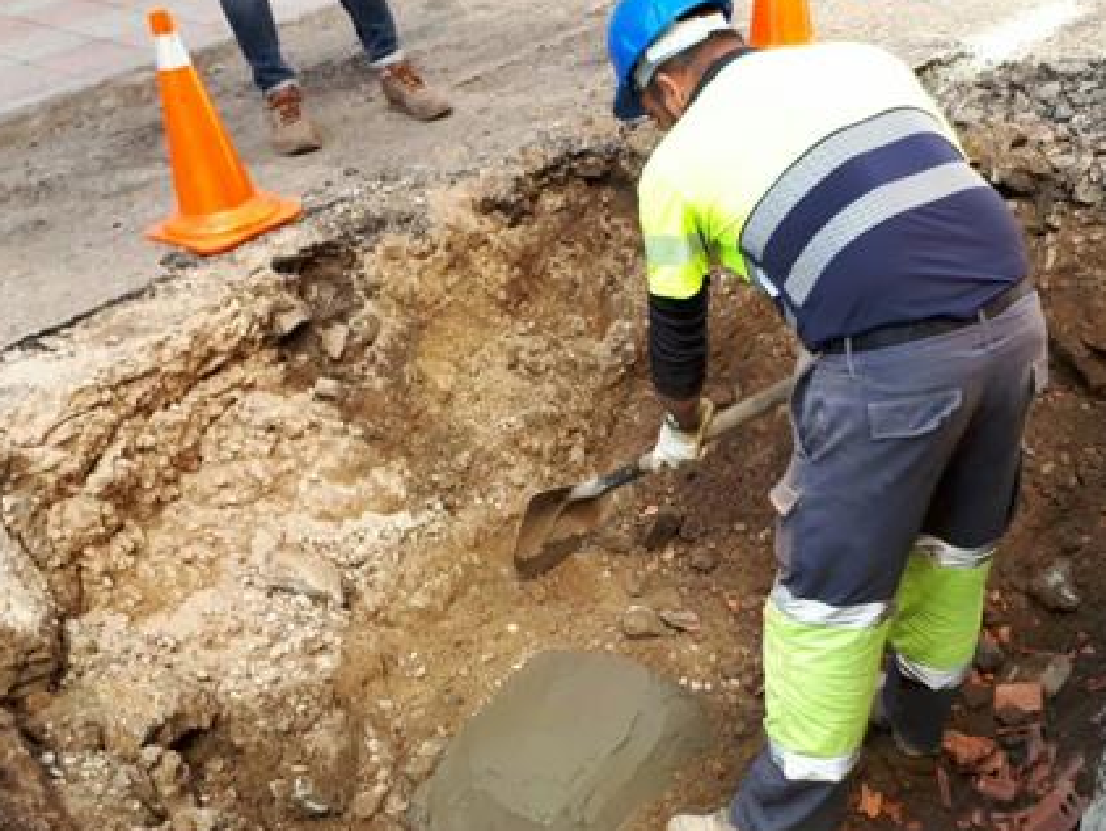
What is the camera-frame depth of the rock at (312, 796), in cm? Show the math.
Opposite edges: (295, 776), (333, 815)
True size across the view ≈ 13.7 cm
Size in pixels = √((333 − 295)² + (815 − 776)²) = 54 px
Focal length ≈ 1270 px
Distance = focal length × true size / size in pixels = 1270 × 13.7 / 54 = 322.2 cm
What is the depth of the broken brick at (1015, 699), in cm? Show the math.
Opposite edges: (992, 702), (1045, 702)
True size across the view ≈ 13.8 cm
Size in pixels = 1045 − 992 = 53 px
Distance = focal length × true size / size in pixels = 1270 × 13.8 / 53 = 330.7 cm
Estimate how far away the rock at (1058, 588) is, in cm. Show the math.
Opposite edges: (1058, 557), (1058, 612)
True size across the view ≈ 15.5 cm
Size in pixels = 612 − 557 = 55 px
Distance = focal length × true size / size in pixels = 1270 × 15.5 / 55 = 357.9 cm
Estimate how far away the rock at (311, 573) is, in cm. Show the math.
Opposite edges: (264, 566), (347, 590)
True size across the view ≈ 23.8 cm
Size in pixels = √((347 − 264)² + (590 − 566)²) = 86 px
Distance = focal length × true size / size in pixels = 1270 × 23.8 / 86 = 351.5 cm
